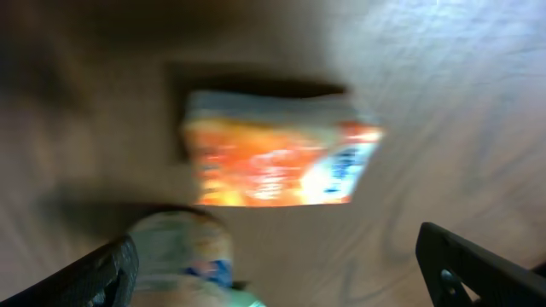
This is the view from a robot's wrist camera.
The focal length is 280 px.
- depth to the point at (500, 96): 13.1 cm.
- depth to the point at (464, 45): 11.4 cm.
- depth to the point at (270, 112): 10.7 cm.
